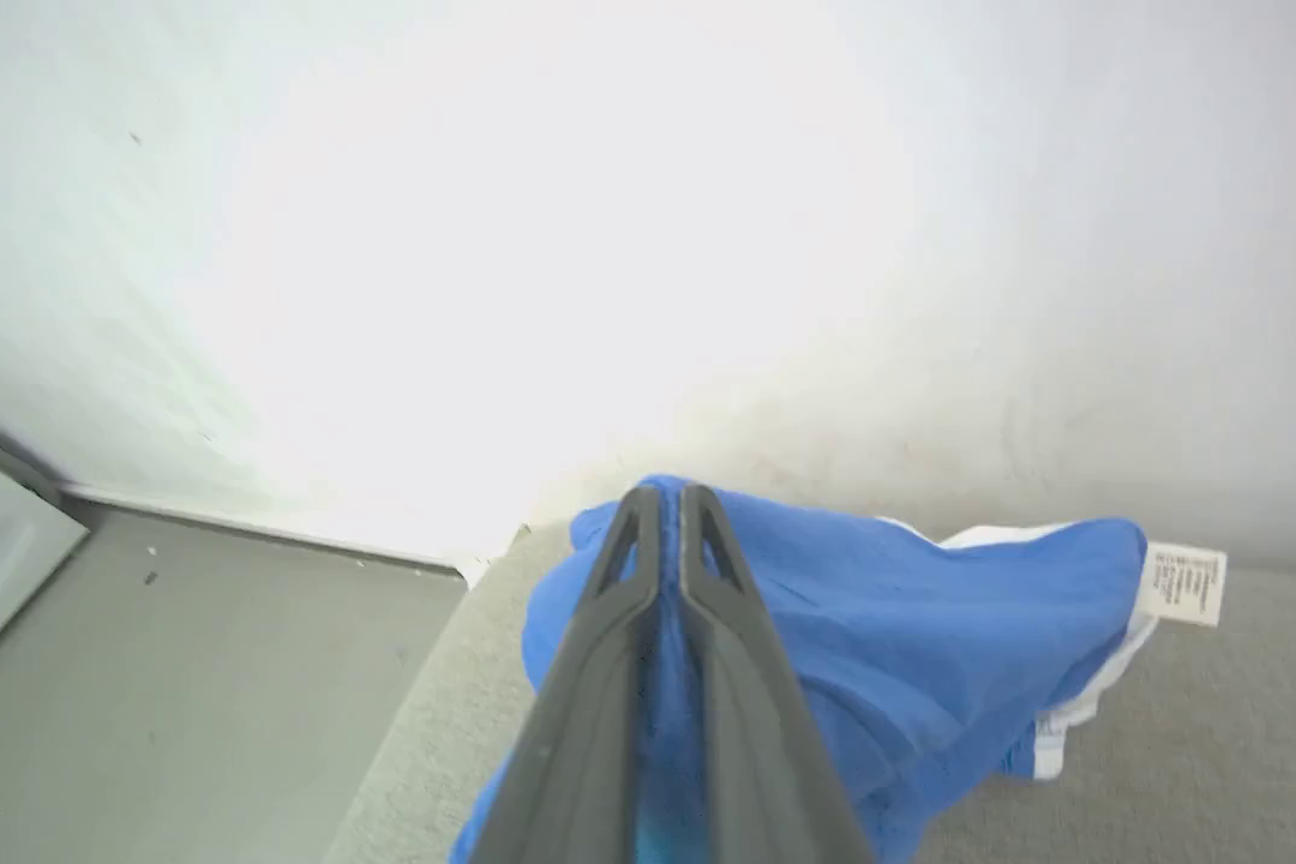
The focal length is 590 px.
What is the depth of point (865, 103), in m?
0.241
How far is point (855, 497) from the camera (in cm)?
44.8
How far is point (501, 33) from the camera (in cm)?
26.3
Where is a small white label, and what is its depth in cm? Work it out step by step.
Pixel: (1183, 583)
Edges: (1144, 579), (1223, 590)
Size in pixels = √((1223 − 1144)² + (590 − 579)²) = 80 px
Physical size ≈ 2.9 cm
Depth = focal length × physical size ÷ size in pixels = 590 × 2.9 ÷ 80 = 21.4 cm
